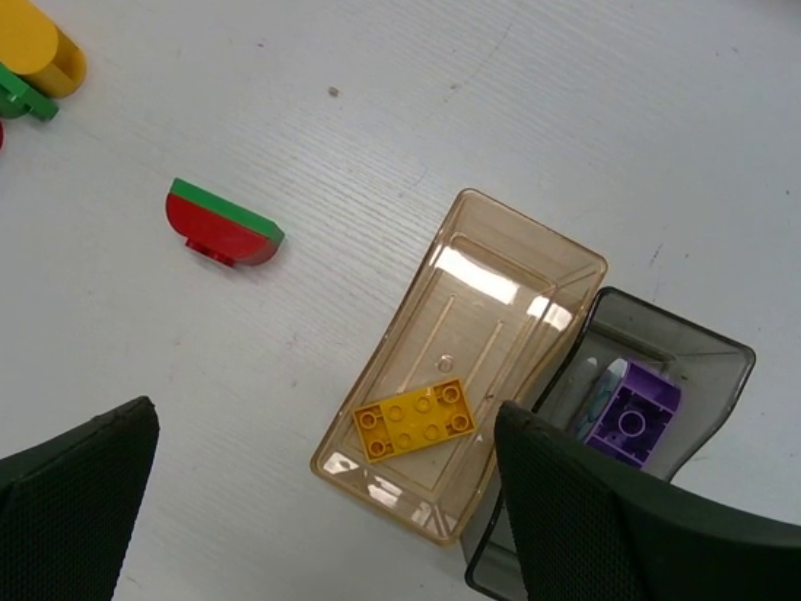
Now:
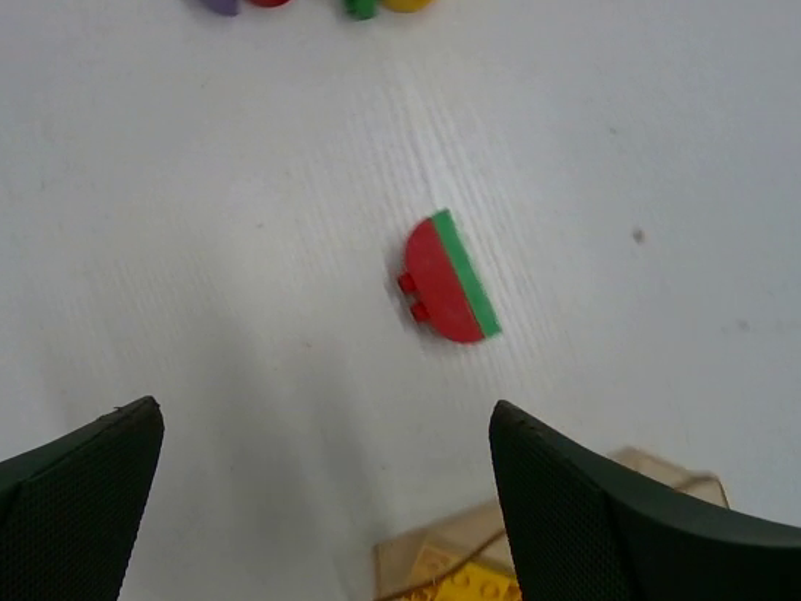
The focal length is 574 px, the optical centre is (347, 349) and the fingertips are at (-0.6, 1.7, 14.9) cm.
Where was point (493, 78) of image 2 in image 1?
[160, 81]
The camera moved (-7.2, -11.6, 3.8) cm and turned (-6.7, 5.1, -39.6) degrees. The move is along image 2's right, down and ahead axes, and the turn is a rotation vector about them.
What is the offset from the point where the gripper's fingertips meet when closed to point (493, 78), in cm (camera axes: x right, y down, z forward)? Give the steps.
Same point in image 1: (160, 81)
Lens distortion: small
Corrected for the turn = (160, 81) rotated by (6.7, -5.1, 39.6) degrees = (351, -90)
Shift in y = -90 - 78 = -168 px
Pixels from centre = -90 - 349 = -439 px
Depth = (focal length · move down - pixels from centre · move ahead) / shift = (574 · (-11.6) - (-439) · 3.8) / (-168) = (-6658.4 - (-1668.2)) / (-168) = -4990.2 / (-168) = 29.7 cm
Right of the camera ≈ 7.6 cm
Down from the camera ≈ -14.2 cm
From the fingertips = (right, down, depth) - fingertips = (7.6, -14.2, 29.7) - (-0.6, 1.7, 14.9) = (8.2, -15.9, 14.8) cm
Would the fingertips close on that exact spot? no
